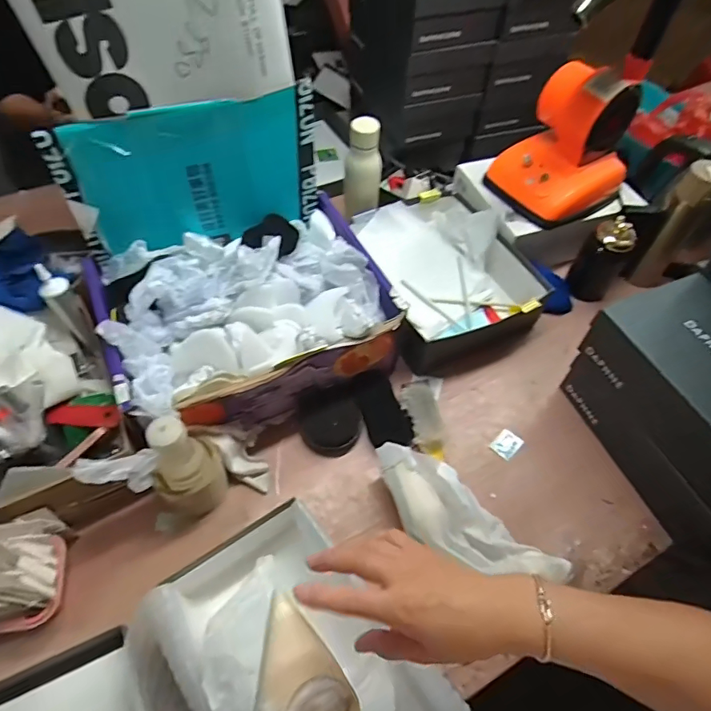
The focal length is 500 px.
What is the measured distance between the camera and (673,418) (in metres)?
0.614

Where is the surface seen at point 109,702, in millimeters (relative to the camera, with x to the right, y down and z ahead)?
(-265, 374, 533)

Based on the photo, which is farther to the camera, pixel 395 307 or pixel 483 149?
pixel 483 149

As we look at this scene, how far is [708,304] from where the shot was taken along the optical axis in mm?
688

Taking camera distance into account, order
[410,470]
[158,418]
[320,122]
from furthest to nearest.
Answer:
[320,122], [410,470], [158,418]

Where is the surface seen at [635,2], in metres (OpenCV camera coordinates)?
(0.430, -0.542, 0.761)

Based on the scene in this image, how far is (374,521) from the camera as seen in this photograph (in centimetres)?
68.7

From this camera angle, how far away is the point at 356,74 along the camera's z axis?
1.110 m

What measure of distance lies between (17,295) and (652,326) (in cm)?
91.7

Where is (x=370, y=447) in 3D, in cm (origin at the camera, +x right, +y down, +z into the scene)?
(2.2, 13.9, 75.0)

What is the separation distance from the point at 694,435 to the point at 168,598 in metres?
0.631

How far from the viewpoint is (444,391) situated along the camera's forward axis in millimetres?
835

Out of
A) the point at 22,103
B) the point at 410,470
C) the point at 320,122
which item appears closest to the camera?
the point at 410,470

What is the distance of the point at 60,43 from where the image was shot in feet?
1.770

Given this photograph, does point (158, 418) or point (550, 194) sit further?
point (550, 194)

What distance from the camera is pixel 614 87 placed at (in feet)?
2.423

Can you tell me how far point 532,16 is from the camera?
870 mm

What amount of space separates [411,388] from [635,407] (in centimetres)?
30.9

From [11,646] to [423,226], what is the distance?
0.852m

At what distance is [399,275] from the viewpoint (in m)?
0.902

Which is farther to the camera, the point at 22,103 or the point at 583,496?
the point at 22,103

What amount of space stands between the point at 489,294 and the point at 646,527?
1.430 ft

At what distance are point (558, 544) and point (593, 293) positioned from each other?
48.4 centimetres
